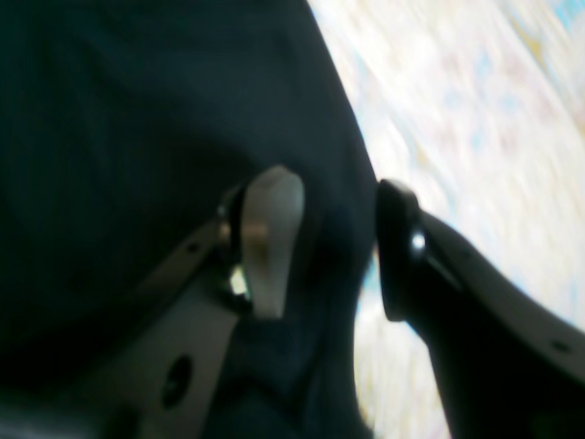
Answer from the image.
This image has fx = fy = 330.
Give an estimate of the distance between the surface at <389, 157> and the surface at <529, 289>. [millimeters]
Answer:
137 mm
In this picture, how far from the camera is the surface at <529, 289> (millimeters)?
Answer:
219 mm
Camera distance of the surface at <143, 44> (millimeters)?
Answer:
217 mm
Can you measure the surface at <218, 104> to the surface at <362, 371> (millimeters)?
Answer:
201 mm
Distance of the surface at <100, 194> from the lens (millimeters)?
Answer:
222 mm
